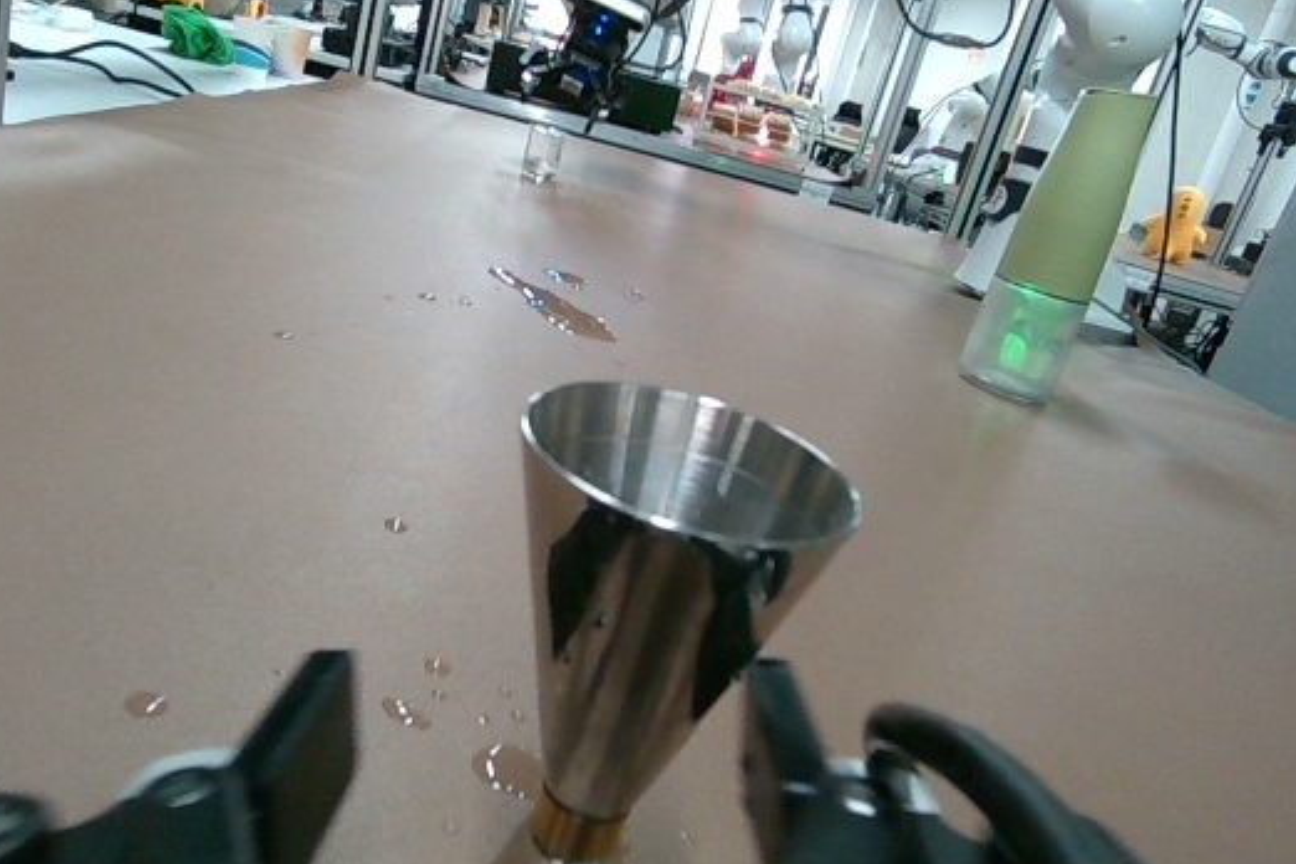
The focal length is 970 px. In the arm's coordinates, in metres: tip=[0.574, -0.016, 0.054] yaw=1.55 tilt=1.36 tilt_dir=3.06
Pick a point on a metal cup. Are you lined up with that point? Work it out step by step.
Metal cup: pixel (684, 589)
Spot straight below the gripper: (547, 727)
Offset right in the picture ≈ 0.011 m
Offset up in the picture ≈ -0.020 m, after correcting for the viewing angle (in raw pixels, the point is above the landing spot)
Picture right, in the arm's axes = (cos(yaw), sin(yaw)) = (cos(1.55), sin(1.55)) = (0.021, 1.000)
Picture up, in the arm's axes = (-sin(yaw), cos(yaw)) = (-1.000, 0.021)
Move = offset right × picture right + offset up × picture up = 0.011 × (0.021, 1.000) + (-0.020) × (-1.000, 0.021) = (0.020, 0.011) m
New position = tip + move = (0.574, -0.016) + (0.020, 0.011) = (0.594, -0.005) m
Distance to move = √(0.020² + 0.011²) = 0.023 m
Lined up (within 0.02 m)? 0.023 ≥ 0.02, so no
